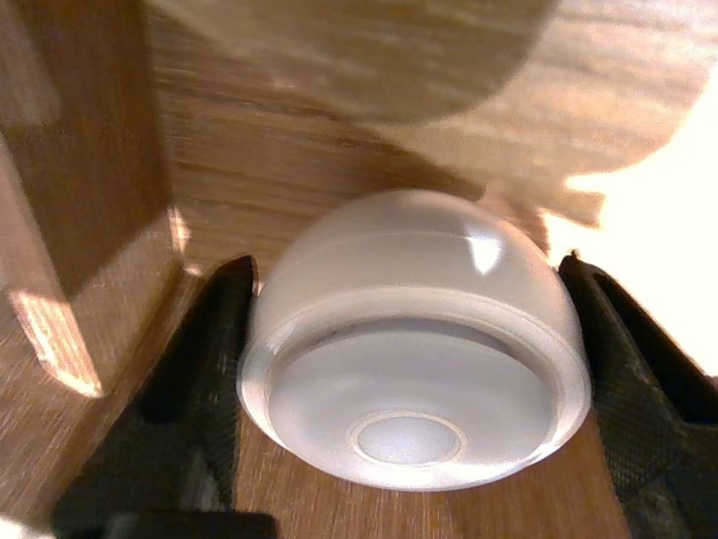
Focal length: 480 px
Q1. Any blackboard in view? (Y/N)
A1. N.

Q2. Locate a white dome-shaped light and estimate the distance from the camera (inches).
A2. column 413, row 329, 3.2 inches

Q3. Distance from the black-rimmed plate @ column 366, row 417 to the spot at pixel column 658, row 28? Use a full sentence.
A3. No black-rimmed plate in view, so I can't say.

